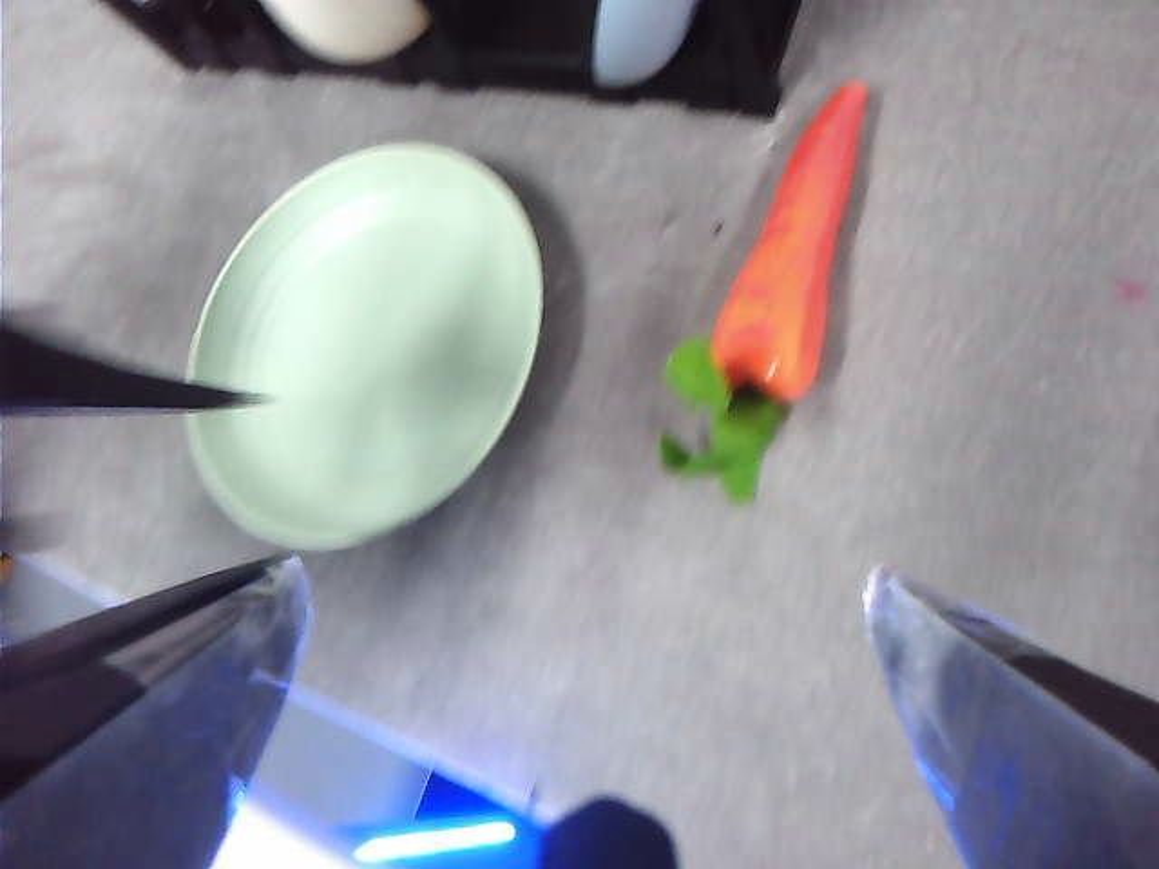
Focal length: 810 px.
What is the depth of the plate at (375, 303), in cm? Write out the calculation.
Real size ≈ 20.8 cm
Edge pixels: (257, 534), (471, 160)
Apparent size = √((471 − 257)² + (534 − 160)²) = 431 px
Distance = focal length × real size / apparent size = 810 × 20.8 / 431 = 39.1 cm
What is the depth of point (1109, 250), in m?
0.31
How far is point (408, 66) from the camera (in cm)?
45.0
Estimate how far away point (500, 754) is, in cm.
33.9
